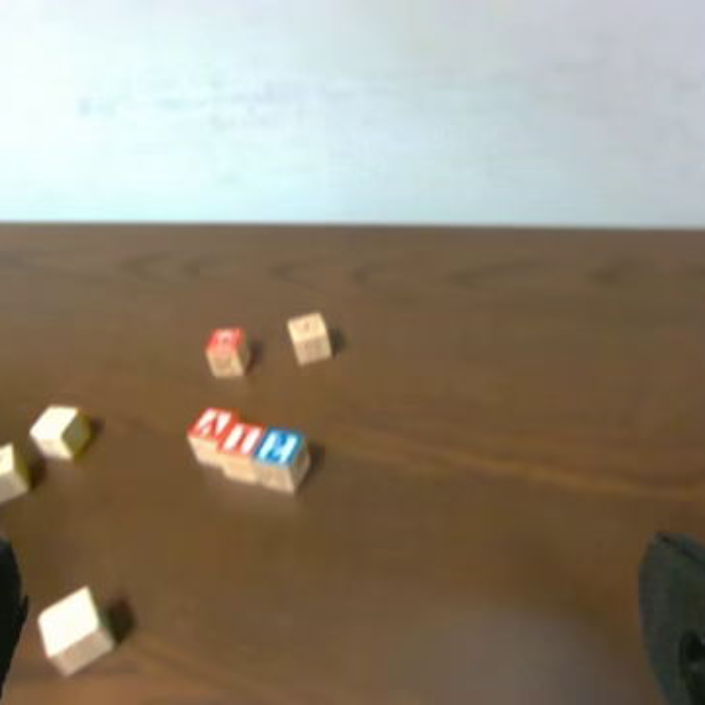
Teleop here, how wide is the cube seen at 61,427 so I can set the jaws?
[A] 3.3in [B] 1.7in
[B]

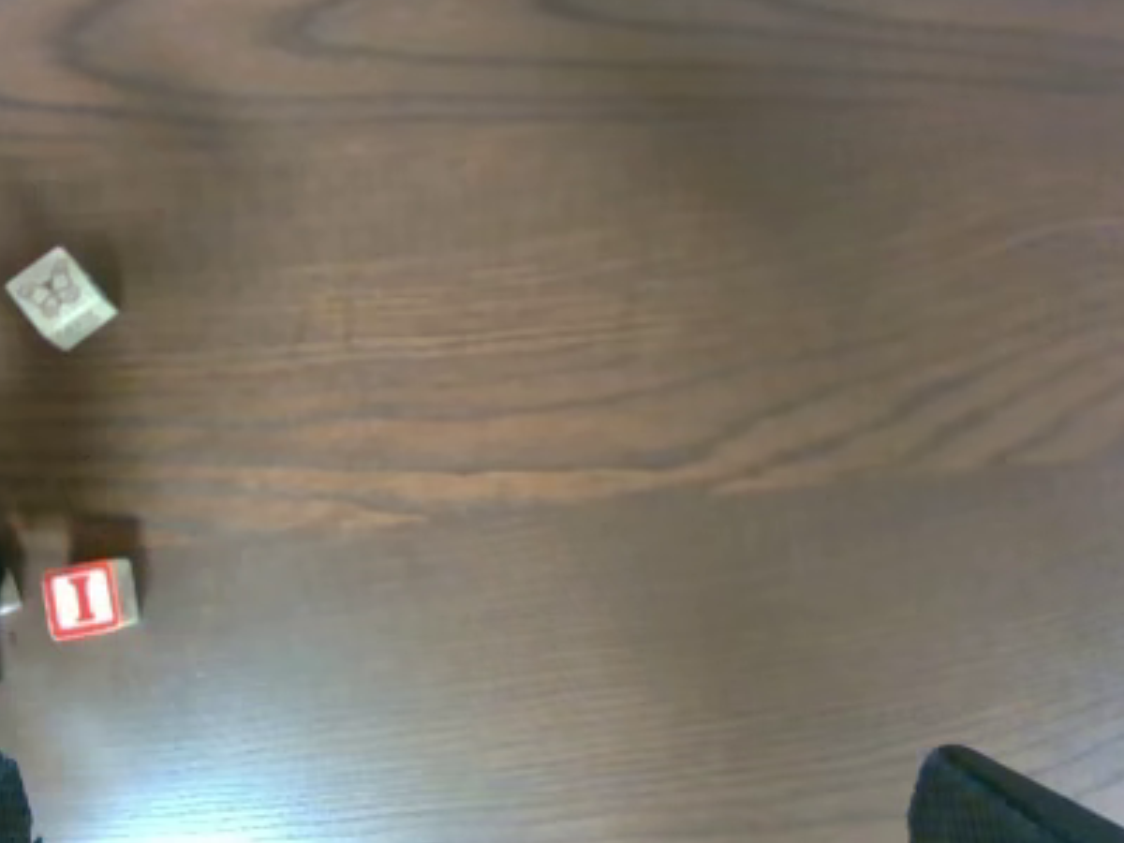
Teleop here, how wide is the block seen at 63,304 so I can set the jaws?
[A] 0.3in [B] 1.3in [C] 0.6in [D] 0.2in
[B]

